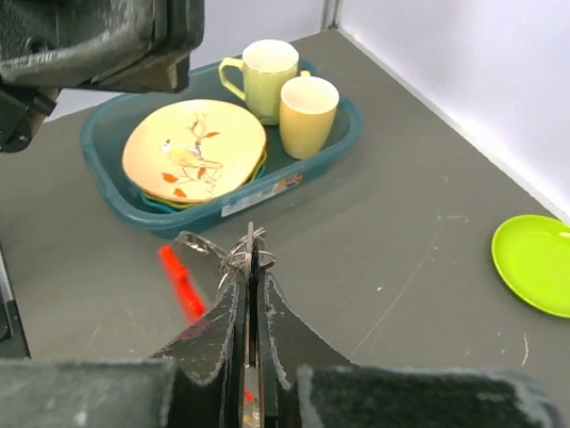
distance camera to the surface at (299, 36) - 919 mm
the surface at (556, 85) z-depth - 588 mm
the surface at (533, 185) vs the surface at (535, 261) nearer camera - the surface at (535, 261)
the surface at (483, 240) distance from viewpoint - 590 mm
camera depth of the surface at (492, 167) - 677 mm
